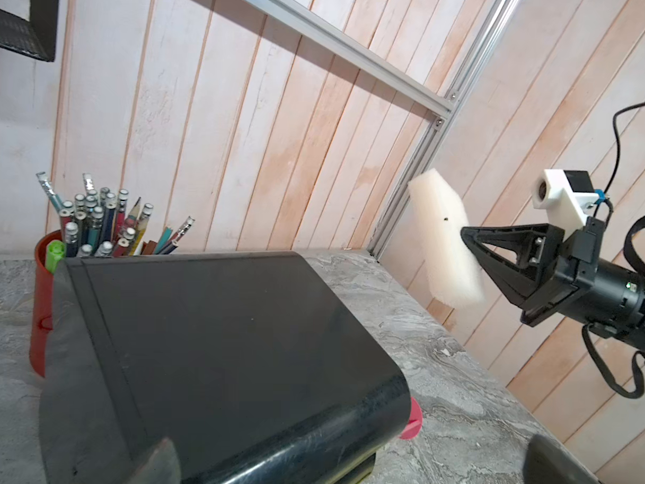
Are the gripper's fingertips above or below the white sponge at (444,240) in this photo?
below

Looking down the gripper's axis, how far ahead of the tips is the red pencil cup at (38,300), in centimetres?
19.2

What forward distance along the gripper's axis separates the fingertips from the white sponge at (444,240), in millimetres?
212

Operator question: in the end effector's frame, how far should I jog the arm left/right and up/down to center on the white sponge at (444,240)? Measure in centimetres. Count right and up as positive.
(+8.2, -4.1)

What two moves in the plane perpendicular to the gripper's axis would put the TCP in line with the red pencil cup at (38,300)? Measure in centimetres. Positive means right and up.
(-26.5, -8.4)

